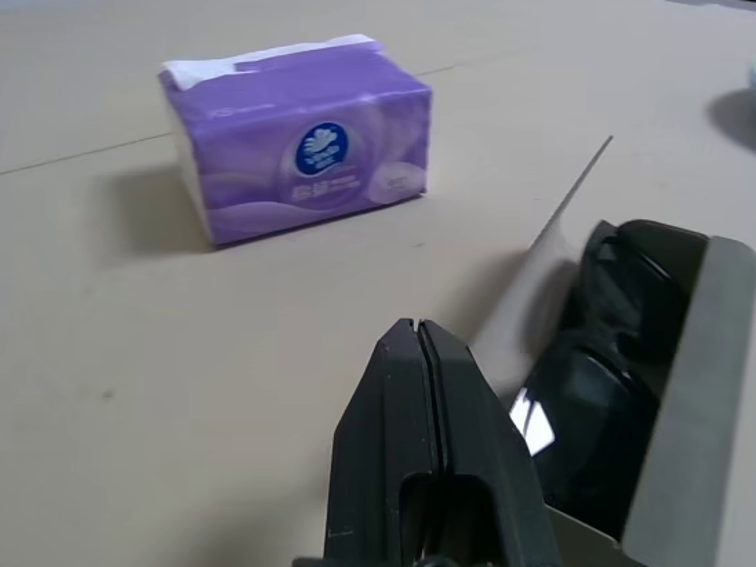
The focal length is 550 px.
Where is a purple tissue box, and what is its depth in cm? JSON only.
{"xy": [297, 135], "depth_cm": 24.7}
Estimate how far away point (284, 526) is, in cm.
15.9
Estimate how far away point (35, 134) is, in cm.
39.0
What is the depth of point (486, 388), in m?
0.099
